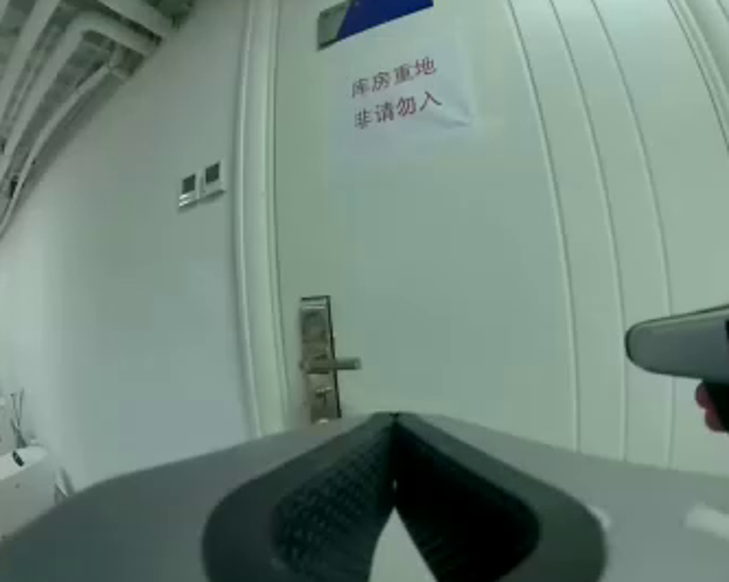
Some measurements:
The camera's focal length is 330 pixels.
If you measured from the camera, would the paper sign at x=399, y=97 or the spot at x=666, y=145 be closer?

The spot at x=666, y=145

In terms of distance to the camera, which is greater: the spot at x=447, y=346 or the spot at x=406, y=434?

The spot at x=447, y=346

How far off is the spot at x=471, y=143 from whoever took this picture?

51.0 centimetres

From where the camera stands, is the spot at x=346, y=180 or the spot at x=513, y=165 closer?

The spot at x=513, y=165

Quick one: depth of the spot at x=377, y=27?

58.3 centimetres

